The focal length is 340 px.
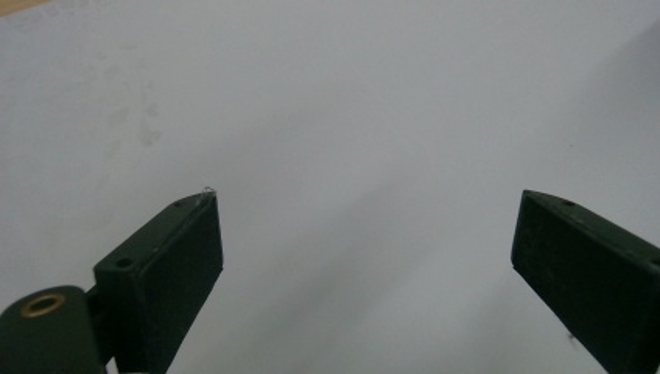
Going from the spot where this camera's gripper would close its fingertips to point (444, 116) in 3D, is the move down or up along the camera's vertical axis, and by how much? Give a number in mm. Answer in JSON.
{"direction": "up", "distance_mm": 51}

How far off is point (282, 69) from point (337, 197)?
0.345ft

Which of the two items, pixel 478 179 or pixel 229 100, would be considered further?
pixel 229 100

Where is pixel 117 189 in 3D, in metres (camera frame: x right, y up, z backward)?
(-0.118, -0.001, -0.186)

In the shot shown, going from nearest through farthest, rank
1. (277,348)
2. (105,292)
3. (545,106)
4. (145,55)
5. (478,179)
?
(105,292)
(277,348)
(478,179)
(545,106)
(145,55)

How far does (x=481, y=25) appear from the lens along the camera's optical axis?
252 millimetres

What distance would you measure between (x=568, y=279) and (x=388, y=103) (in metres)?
0.156

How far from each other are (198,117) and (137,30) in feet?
0.351

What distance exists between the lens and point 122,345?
6.4cm

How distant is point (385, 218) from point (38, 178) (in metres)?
0.196

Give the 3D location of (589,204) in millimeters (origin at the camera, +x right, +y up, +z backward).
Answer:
(137, -9, -177)

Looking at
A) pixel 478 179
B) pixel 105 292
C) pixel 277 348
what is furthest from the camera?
pixel 478 179

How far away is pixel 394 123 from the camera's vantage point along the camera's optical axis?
0.677 feet

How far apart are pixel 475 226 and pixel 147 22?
274mm

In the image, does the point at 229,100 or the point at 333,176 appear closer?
the point at 333,176

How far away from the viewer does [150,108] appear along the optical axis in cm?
21.5

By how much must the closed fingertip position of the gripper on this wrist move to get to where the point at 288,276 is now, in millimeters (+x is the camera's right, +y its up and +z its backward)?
(-29, -35, -48)

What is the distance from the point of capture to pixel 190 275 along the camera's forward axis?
0.080 m

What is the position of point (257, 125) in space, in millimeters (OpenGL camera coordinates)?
(-45, 38, -207)

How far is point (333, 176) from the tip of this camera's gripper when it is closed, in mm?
76

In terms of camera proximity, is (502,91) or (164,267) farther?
(502,91)

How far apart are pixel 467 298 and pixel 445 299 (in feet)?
0.033

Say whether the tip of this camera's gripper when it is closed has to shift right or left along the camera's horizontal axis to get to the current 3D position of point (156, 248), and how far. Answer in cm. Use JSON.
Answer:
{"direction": "left", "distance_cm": 4.5}

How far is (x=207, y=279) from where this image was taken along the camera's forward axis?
8.9cm

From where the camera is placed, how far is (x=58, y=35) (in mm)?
251

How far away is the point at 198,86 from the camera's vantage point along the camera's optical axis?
224 millimetres

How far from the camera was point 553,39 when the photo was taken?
0.797 ft
